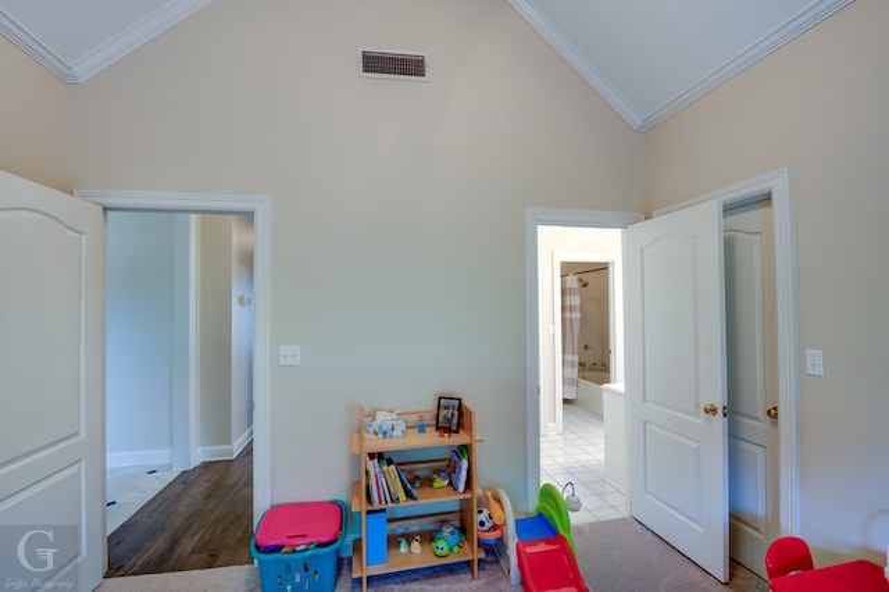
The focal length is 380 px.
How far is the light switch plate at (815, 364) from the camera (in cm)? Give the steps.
Endpoints: (815, 349), (815, 376)
Real size ~ 11.7 cm
Size in the image = 376 - 349 = 27 px
Distance from the camera = focal length * real size / size in the image = 380 * 11.7 / 27 = 164.7 cm
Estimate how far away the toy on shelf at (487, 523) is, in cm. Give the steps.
Endpoints: (487, 509), (487, 544)
Real size ~ 19.3 cm
Size in the image = 544 - 509 = 35 px
Distance from the camera = focal length * real size / size in the image = 380 * 19.3 / 35 = 209.5 cm
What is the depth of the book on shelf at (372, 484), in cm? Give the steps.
Endpoints: (370, 456), (375, 505)
Real size ~ 25.0 cm
Size in the image = sqrt((375 - 370)**2 + (505 - 456)**2) = 49 px
Distance from the camera = focal length * real size / size in the image = 380 * 25.0 / 49 = 193.9 cm
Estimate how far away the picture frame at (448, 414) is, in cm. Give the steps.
Endpoints: (448, 396), (448, 432)
Real size ~ 20.5 cm
Size in the image = 432 - 396 = 36 px
Distance from the camera = focal length * real size / size in the image = 380 * 20.5 / 36 = 216.4 cm
